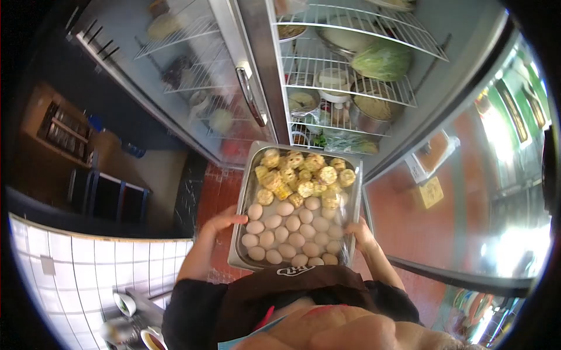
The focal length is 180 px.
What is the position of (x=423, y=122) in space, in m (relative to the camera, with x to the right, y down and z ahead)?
(0.519, -0.176, 0.486)

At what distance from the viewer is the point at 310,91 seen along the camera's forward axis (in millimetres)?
807

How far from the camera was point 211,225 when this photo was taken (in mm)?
436

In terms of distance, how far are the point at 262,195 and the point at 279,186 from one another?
51 millimetres

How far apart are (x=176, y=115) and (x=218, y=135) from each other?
381mm

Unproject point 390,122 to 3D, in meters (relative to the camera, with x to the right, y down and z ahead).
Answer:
(0.521, -0.231, 0.726)

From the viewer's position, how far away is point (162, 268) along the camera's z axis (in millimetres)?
928

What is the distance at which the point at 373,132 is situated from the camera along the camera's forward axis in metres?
0.78

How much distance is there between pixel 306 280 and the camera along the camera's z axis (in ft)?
0.86

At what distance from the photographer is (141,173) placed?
6.379ft

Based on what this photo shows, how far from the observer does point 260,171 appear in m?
0.49

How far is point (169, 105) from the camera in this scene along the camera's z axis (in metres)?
0.73

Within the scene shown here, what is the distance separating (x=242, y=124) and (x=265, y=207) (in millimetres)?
775

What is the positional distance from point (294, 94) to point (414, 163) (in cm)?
82.5

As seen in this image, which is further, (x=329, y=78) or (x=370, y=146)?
(x=329, y=78)

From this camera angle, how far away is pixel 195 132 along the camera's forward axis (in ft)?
3.33

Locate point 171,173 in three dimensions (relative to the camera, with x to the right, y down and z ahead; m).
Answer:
(-1.158, 0.034, 1.642)

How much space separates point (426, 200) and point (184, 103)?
70.87 inches

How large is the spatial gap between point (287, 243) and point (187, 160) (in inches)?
60.01
